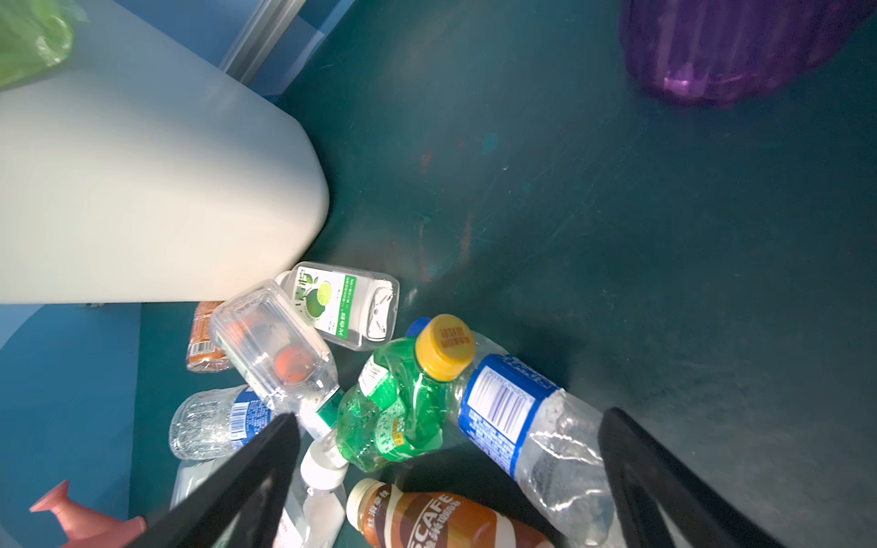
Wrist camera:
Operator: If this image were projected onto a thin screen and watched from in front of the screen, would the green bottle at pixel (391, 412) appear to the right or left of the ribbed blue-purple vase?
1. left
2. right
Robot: 1.
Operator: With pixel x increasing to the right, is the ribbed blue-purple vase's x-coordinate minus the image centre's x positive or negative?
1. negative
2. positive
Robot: 2.
